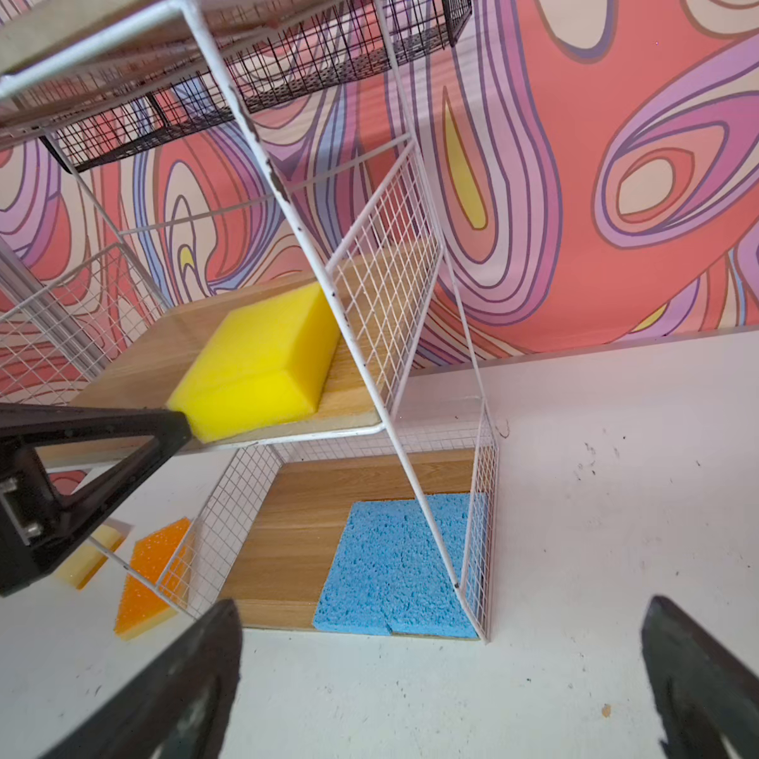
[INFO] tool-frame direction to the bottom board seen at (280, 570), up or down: down
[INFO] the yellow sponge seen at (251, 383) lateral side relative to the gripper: left
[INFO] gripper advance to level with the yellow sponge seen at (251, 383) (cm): 12.2
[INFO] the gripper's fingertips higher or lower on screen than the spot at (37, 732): higher
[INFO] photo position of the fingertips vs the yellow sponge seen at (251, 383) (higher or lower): lower
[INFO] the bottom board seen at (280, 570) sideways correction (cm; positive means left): 15.9
